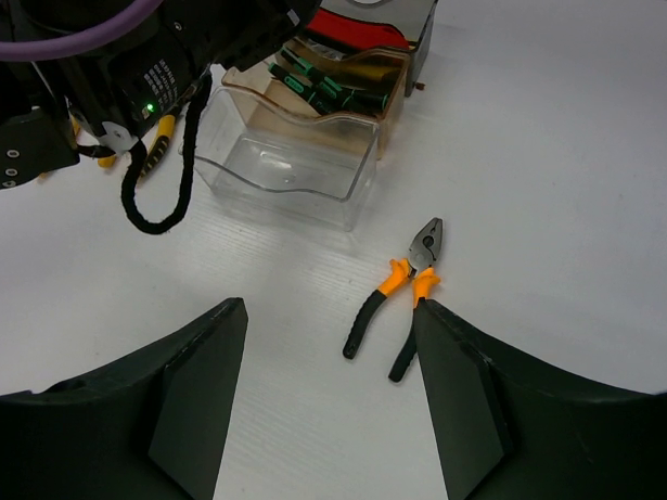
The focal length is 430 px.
So how far away from us is point (x=362, y=374) in this picture? A rough figure will do. about 13 in
Order point (x=439, y=366) and point (x=68, y=179) by distance to the camera: which is closest? point (x=439, y=366)
Estimate, in the real 3D scene, the distance from point (x=439, y=366) to point (x=515, y=330). A rough figure will do. about 10 in
I wonder if point (x=515, y=330) is further away from the camera than point (x=108, y=114). Reply YES or NO. YES
How far are point (x=108, y=114) and point (x=362, y=374) from each other? A rough figure will do. about 10 in
Compute the depth of point (x=266, y=448) in camera coordinates. A rough figure will do. about 13 in
